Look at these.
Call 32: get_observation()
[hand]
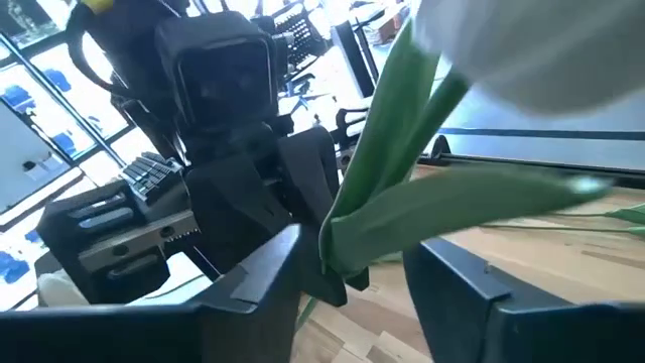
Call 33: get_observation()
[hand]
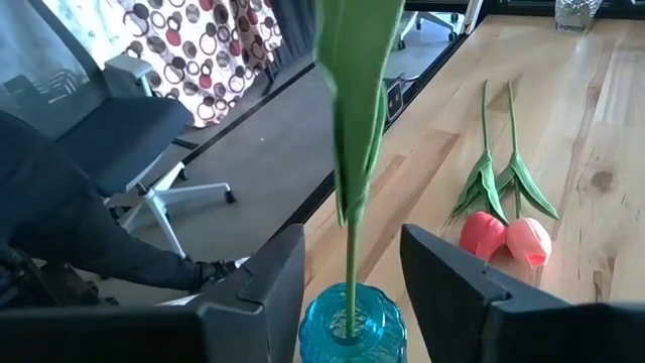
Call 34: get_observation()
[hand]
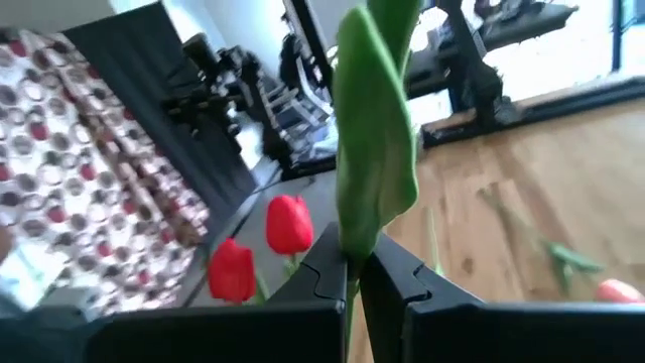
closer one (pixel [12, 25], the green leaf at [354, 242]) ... green leaf at [354, 242]
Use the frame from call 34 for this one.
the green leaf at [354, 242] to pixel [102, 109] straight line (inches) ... 100.9
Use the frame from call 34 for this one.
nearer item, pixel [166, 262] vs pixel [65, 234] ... pixel [65, 234]
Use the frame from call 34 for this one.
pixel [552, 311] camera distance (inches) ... 1.4
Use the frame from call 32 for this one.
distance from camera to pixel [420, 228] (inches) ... 3.0
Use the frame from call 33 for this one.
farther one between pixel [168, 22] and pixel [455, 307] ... pixel [168, 22]
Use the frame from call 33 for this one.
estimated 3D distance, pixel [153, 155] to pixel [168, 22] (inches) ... 41.3
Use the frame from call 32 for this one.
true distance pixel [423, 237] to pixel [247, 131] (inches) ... 4.9
